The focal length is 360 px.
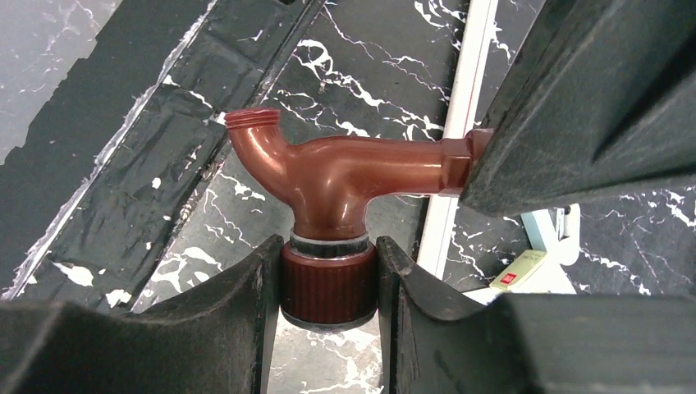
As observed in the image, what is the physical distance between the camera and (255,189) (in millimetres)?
301

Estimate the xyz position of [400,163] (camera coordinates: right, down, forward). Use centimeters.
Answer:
(1.6, -1.2, 11.4)

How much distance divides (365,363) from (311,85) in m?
0.254

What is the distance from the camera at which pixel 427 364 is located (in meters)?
0.062

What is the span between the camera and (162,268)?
283mm

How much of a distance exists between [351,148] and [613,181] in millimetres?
73

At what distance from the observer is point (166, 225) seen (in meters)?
0.285

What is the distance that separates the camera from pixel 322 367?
314mm

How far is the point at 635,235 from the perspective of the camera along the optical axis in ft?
1.323

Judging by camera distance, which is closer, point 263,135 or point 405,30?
point 263,135

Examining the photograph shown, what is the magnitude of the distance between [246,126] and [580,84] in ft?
0.316

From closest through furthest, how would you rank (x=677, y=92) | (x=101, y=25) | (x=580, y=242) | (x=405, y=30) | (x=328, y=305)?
(x=677, y=92) → (x=328, y=305) → (x=101, y=25) → (x=405, y=30) → (x=580, y=242)

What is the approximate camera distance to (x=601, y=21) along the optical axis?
0.069 meters

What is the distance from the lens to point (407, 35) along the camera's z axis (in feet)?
1.102

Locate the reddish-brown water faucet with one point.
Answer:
(354,176)

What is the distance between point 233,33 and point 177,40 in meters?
0.045

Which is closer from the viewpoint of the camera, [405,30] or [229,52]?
[229,52]

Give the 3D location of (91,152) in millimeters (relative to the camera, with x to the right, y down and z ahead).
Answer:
(-197, -37, 270)
